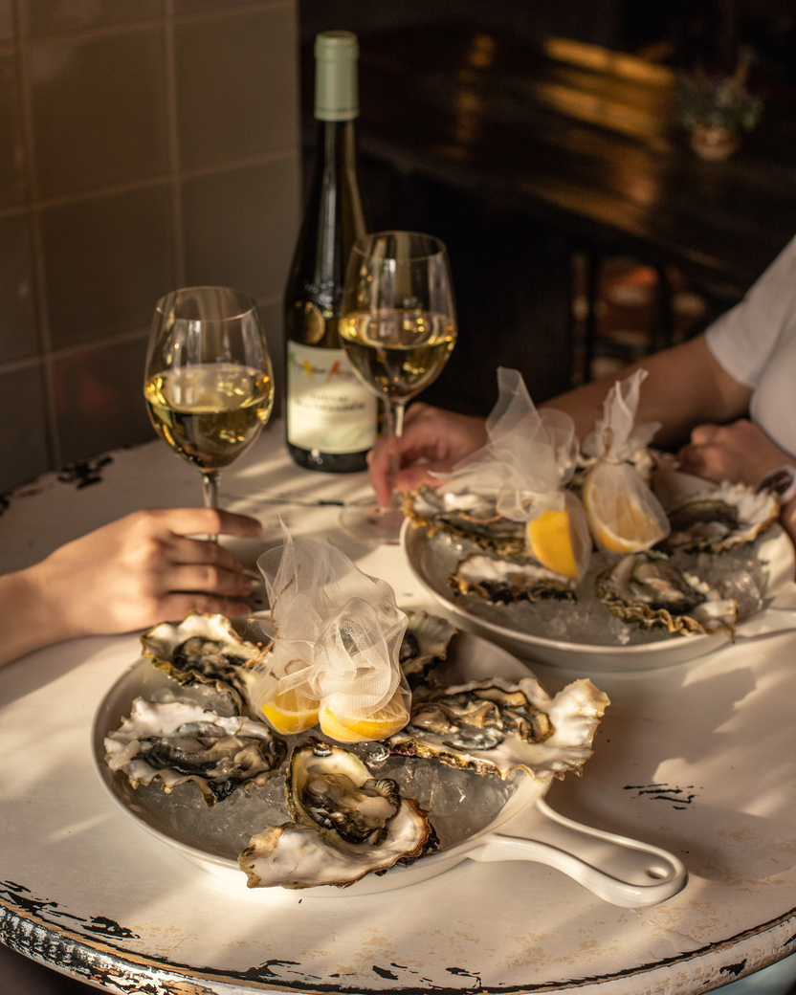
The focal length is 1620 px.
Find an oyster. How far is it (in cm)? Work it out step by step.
Location: (505, 727)
Edges: (390, 738), (597, 723)
Apparent size = sqrt((597 - 390)^2 + (738 - 723)^2) = 208 px
True size: about 10.6 cm
Distance = focal length * true size / apparent size = 1620 * 10.6 / 208 = 82.6 cm
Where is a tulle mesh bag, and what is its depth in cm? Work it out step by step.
Location: (329, 646)
Edges: (283, 526), (353, 741)
Apparent size = sqrt((353 - 283)^2 + (741 - 526)^2) = 226 px
True size: about 11.4 cm
Distance = focal length * true size / apparent size = 1620 * 11.4 / 226 = 81.7 cm
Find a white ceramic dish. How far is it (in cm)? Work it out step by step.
Location: (498, 840)
Edges: (97, 761), (681, 864)
Apparent size = sqrt((681 - 97)^2 + (864 - 761)^2) = 593 px
True size: about 29.3 cm
Distance = focal length * true size / apparent size = 1620 * 29.3 / 593 = 80.0 cm
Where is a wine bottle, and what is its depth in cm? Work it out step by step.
Location: (320, 281)
Edges: (323, 470), (335, 31)
Apparent size = sqrt((335 - 323)^2 + (470 - 31)^2) = 439 px
True size: about 33.4 cm
Distance = focal length * true size / apparent size = 1620 * 33.4 / 439 = 123.3 cm
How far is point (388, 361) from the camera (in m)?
1.083
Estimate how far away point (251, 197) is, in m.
1.607
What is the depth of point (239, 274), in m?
1.639
